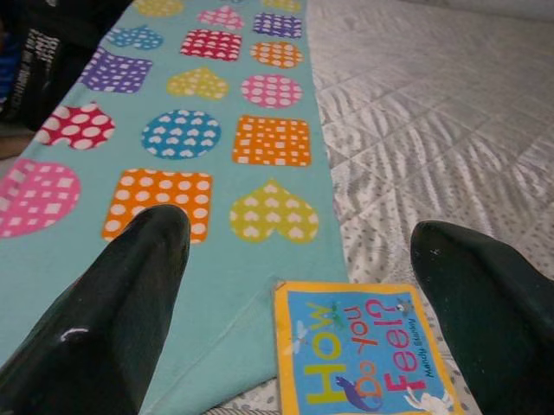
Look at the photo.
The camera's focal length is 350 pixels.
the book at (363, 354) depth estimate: 0.38 m
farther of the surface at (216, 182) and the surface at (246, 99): the surface at (246, 99)
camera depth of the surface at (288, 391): 0.34 m
